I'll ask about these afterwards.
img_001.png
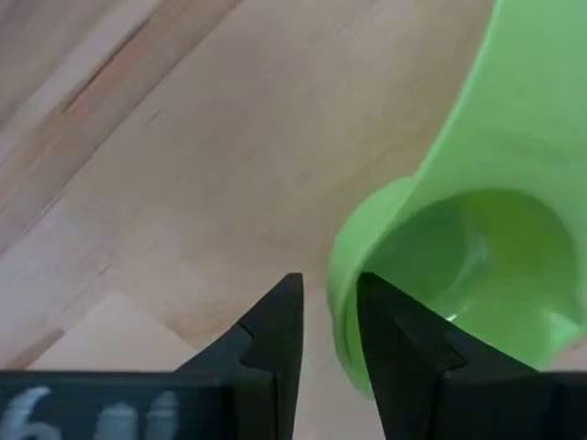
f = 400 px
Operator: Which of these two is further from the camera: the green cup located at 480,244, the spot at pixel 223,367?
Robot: The green cup located at 480,244.
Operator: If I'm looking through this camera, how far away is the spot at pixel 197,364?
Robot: About 2.4 inches.
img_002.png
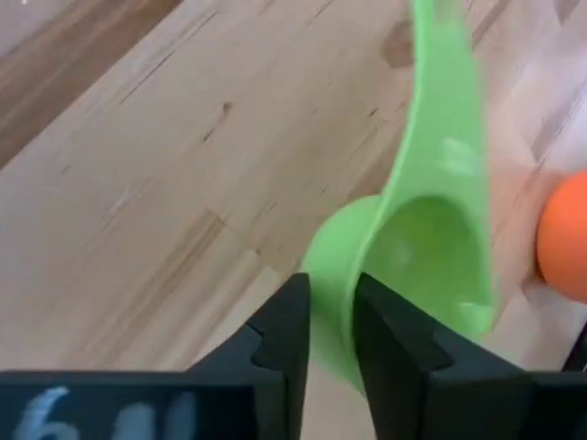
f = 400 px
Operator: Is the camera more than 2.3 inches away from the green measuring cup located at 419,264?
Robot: Yep.
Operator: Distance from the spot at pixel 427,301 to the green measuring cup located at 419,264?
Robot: About 0.5 inches.
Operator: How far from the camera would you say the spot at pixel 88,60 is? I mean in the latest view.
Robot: About 4.2 inches.
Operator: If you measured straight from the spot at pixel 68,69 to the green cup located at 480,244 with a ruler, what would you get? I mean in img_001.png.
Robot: About 4.9 inches.
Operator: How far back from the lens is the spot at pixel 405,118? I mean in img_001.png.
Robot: About 4.5 inches.
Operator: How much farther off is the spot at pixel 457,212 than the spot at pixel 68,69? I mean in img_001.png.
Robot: About 0.8 inches.
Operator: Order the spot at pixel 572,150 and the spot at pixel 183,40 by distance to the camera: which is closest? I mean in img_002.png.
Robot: The spot at pixel 183,40.
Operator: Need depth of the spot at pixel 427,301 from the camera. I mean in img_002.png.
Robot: About 5.4 inches.
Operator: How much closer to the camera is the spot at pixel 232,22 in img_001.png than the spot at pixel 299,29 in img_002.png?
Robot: 1.5 inches.
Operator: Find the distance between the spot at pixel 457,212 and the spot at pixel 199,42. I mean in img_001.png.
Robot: About 3.4 inches.
